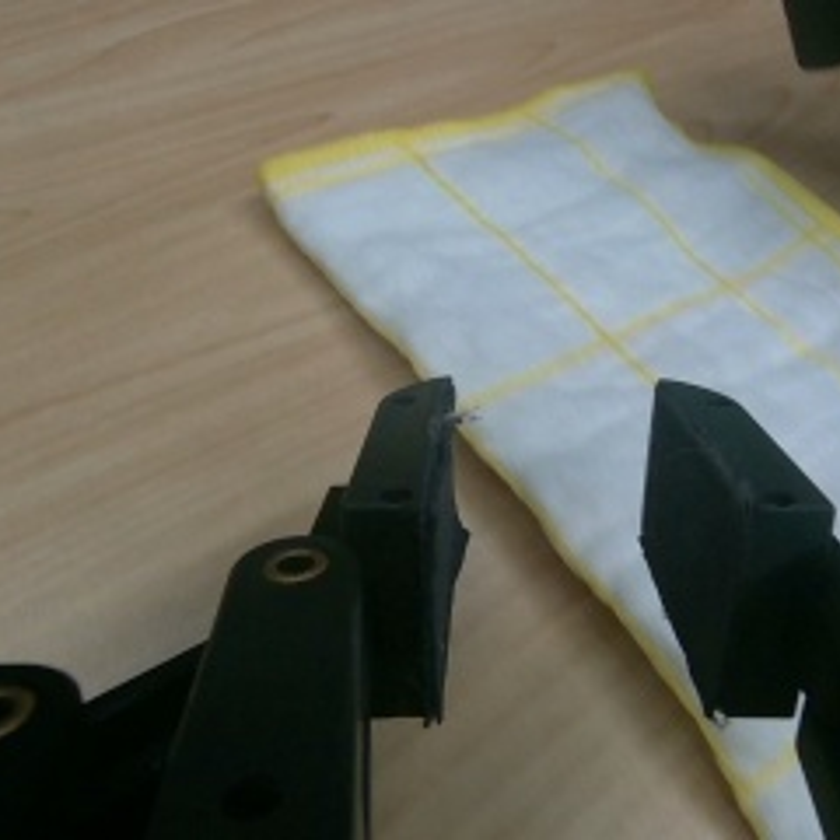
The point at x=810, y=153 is 0.0 cm above the table.
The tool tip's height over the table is 5.0 cm.
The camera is 14.5 cm above the table.
